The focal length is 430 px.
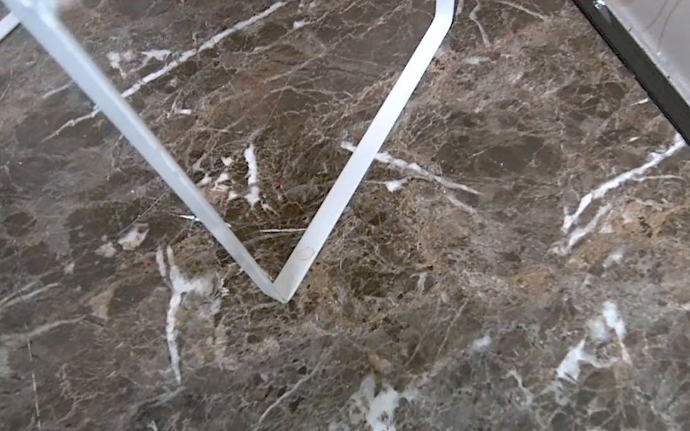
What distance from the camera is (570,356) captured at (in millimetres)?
180

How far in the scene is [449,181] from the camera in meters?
0.233

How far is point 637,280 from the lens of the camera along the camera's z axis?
0.626ft

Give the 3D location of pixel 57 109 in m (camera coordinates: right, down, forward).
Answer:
(-0.180, -0.060, 0.307)

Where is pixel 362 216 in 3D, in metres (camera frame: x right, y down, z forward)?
(0.011, 0.002, 0.233)

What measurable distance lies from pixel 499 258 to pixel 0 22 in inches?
15.01

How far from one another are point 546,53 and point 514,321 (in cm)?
16.7

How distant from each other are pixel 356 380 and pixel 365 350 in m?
0.014

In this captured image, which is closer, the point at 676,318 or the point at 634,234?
the point at 676,318

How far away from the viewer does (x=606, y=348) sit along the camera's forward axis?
17.9 centimetres

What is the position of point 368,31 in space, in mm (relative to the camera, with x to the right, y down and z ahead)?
(18, -112, 299)

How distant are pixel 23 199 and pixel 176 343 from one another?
135 mm

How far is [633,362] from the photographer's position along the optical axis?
0.571 feet

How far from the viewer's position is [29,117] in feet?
1.006

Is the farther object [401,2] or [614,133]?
[401,2]

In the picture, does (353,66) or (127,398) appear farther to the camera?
(353,66)

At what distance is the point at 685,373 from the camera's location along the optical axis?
16.8 centimetres

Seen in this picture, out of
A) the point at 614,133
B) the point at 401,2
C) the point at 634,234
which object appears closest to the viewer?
the point at 634,234

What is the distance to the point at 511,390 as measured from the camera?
178mm

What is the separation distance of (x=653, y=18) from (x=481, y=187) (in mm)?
208

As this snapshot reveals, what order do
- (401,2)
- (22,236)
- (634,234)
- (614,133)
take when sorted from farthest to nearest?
(401,2) → (22,236) → (614,133) → (634,234)

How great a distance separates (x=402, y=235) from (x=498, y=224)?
0.051m

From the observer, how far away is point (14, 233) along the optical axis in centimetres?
26.3
